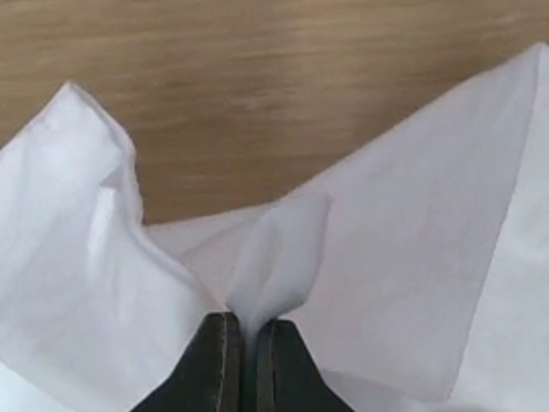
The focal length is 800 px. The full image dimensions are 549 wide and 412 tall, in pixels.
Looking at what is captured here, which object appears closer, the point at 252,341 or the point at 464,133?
the point at 252,341

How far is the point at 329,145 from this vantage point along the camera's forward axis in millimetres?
296

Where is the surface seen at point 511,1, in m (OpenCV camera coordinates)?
(0.083, -0.072, 0.284)

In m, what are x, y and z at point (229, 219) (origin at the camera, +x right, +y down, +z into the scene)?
(-0.017, 0.005, 0.301)

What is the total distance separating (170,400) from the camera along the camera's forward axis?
0.099 m

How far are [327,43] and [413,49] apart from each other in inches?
1.23

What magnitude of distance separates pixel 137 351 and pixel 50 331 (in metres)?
0.029

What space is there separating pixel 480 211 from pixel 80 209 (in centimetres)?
13.5

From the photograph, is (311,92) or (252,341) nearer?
(252,341)

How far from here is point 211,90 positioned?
1.002 ft

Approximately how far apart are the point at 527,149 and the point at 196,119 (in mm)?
121

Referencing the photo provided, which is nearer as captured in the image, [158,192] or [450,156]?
[450,156]

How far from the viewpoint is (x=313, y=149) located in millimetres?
298

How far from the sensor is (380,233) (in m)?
0.275

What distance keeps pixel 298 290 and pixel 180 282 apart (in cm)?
7.2

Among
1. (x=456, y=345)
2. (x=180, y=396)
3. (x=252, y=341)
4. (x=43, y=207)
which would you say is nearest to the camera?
(x=180, y=396)

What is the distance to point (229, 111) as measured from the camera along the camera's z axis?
30.4 centimetres

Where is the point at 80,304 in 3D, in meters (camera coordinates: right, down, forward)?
(-0.055, 0.028, 0.225)

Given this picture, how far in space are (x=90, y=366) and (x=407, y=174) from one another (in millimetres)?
125

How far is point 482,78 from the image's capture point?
280 millimetres

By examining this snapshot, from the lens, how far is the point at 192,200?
30.7cm

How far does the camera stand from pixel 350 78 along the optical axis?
0.295 metres

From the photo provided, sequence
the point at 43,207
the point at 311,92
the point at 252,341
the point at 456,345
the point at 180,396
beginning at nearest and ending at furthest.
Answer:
the point at 180,396 < the point at 252,341 < the point at 43,207 < the point at 456,345 < the point at 311,92
